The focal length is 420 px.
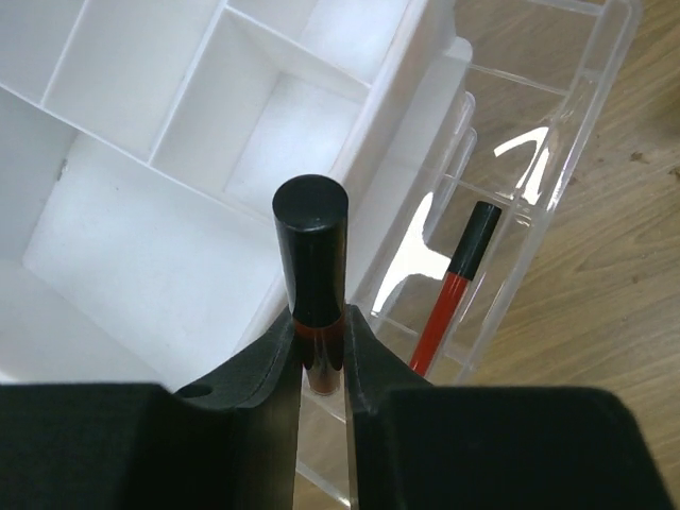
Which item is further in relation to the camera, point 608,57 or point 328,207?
point 608,57

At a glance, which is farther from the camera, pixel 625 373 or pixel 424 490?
pixel 625 373

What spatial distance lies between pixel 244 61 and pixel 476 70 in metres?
0.263

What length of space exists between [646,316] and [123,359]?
0.346 metres

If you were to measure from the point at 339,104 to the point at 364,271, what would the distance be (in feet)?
0.305

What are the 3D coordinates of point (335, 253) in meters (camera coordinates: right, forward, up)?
(-0.002, 0.089, 0.001)

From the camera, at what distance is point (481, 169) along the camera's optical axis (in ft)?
1.152

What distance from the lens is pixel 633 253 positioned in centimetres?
31.1

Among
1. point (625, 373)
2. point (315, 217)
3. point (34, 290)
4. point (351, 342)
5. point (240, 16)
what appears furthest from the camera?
point (625, 373)

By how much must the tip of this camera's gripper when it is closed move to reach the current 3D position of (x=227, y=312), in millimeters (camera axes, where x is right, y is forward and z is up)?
(-44, 34, -5)

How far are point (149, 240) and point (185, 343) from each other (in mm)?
53

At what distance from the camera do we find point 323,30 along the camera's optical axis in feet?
0.584

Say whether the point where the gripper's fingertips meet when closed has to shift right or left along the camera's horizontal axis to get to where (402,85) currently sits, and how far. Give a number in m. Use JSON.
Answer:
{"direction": "right", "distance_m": 0.029}

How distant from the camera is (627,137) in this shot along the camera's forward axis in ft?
1.044

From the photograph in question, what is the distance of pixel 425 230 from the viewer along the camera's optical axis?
1.156ft

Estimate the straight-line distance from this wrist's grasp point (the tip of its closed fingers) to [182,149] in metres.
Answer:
0.082

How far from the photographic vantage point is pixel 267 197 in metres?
0.181

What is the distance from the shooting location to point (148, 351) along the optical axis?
0.196m

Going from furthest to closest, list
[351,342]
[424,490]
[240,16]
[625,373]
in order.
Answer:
[625,373]
[240,16]
[351,342]
[424,490]

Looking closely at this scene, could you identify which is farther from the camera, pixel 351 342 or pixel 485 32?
pixel 485 32

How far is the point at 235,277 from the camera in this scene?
0.602 feet

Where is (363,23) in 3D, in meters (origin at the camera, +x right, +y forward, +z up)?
(0.009, 0.173, 0.099)

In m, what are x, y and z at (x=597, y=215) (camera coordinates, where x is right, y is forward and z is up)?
(0.198, 0.321, 0.035)

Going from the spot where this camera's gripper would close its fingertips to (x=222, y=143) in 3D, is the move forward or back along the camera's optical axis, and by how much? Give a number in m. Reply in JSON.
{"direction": "forward", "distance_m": 0.024}

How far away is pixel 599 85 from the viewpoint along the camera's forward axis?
327 mm

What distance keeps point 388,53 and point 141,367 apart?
17.1 cm

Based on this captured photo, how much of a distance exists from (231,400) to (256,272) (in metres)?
0.116
